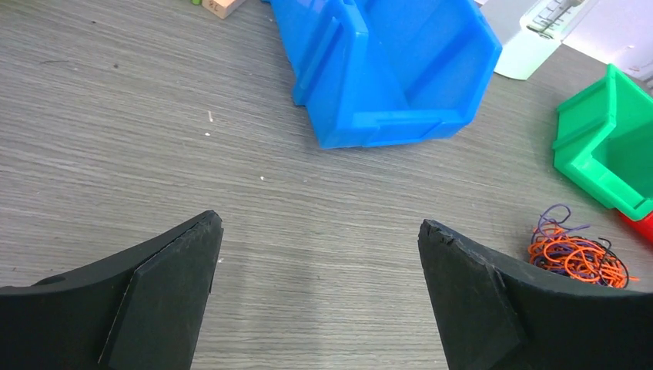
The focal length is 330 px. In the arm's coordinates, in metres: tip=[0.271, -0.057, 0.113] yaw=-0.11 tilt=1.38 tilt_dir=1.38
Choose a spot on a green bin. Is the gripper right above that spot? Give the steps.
Green bin: pixel (584, 142)
Going straight down, the gripper lands at: (264, 278)
Gap right in the picture ≈ 0.365 m
Gap up in the picture ≈ 0.180 m
Picture right, in the arm's axes = (cos(yaw), sin(yaw)) = (cos(-0.11), sin(-0.11)) = (0.994, -0.110)
Picture up, in the arm's axes = (-sin(yaw), cos(yaw)) = (0.110, 0.994)
Move = gap right · picture right + gap up · picture up = 0.365 · (0.994, -0.110) + 0.180 · (0.110, 0.994) = (0.383, 0.139) m
New position = tip + move = (0.271, -0.057) + (0.383, 0.139) = (0.654, 0.082) m
Length of the move = √(0.383² + 0.139²) = 0.407 m
Lined up (within 0.02 m)? 0.407 ≥ 0.02, so no
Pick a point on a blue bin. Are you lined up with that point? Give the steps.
Blue bin: pixel (393, 59)
Going straight down, the gripper lands at: (264, 278)
Gap right in the picture ≈ 0.124 m
Gap up in the picture ≈ 0.255 m
Picture right, in the arm's axes = (cos(yaw), sin(yaw)) = (cos(-0.11), sin(-0.11)) = (0.994, -0.110)
Picture up, in the arm's axes = (-sin(yaw), cos(yaw)) = (0.110, 0.994)
Move = gap right · picture right + gap up · picture up = 0.124 · (0.994, -0.110) + 0.255 · (0.110, 0.994) = (0.151, 0.240) m
New position = tip + move = (0.271, -0.057) + (0.151, 0.240) = (0.422, 0.183) m
Length of the move = √(0.151² + 0.240²) = 0.284 m
Lined up (within 0.02 m)? 0.284 ≥ 0.02, so no
